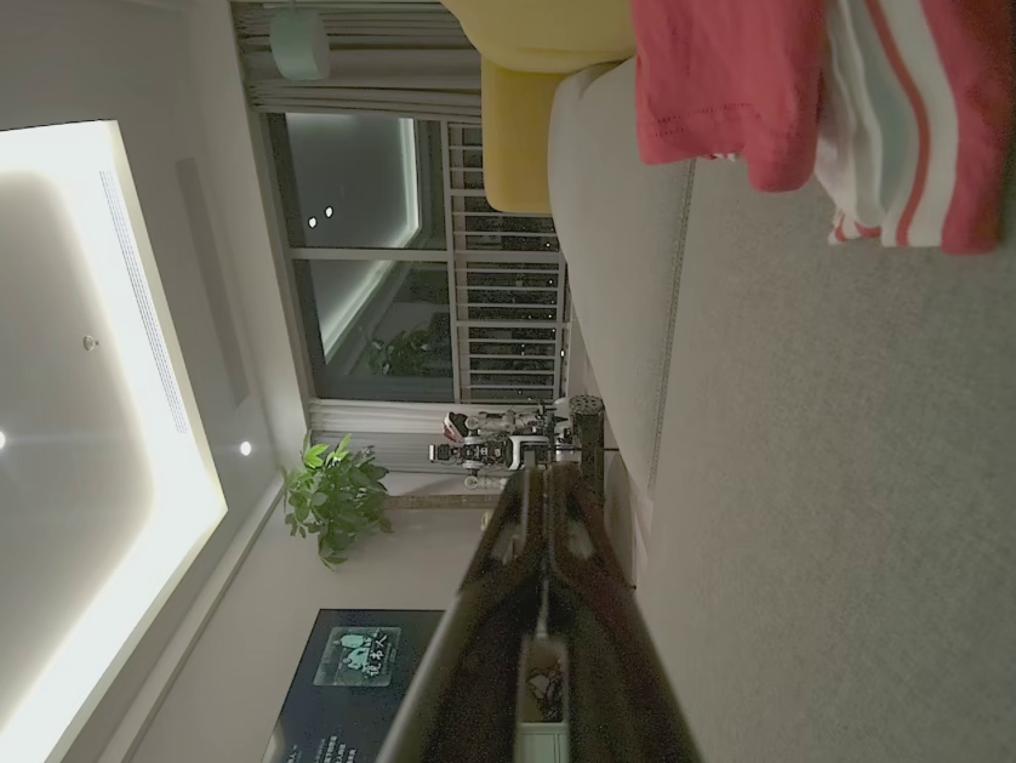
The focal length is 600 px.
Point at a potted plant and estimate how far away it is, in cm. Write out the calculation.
Pixel: (334, 491)
Edge pixels: (290, 526), (382, 467)
Apparent size = sqrt((382 - 290)^2 + (526 - 467)^2) = 109 px
Real size ≈ 68.7 cm
Distance = focal length * real size / apparent size = 600 * 68.7 / 109 = 378.2 cm
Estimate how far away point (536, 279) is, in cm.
421.8
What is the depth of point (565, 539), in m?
0.086
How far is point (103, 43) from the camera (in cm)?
270.3
